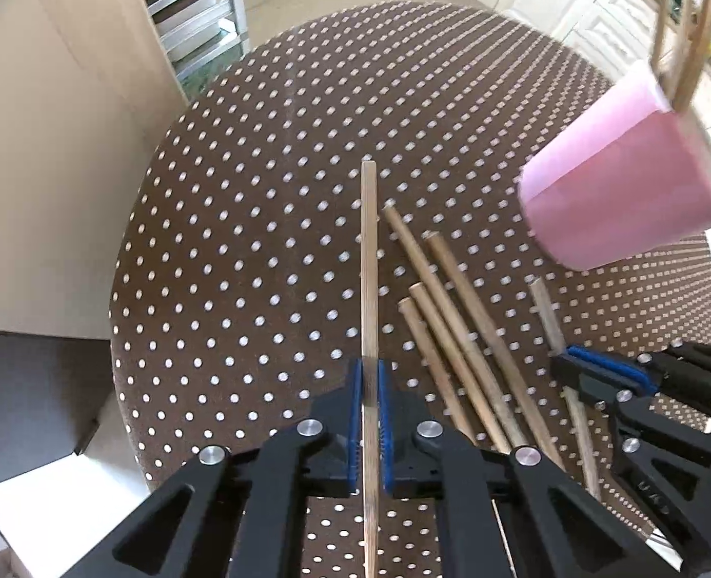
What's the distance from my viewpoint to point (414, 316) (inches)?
The camera is 6.0 in from point (414, 316).

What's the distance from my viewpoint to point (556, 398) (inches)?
The camera is 5.8 in from point (556, 398).

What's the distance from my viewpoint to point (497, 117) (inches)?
The camera is 6.8 in from point (497, 117).

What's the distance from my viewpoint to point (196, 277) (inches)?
The camera is 5.7 in from point (196, 277).

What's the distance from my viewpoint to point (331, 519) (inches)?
The camera is 5.1 in from point (331, 519).

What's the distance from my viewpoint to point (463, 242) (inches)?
The camera is 6.2 in from point (463, 242).

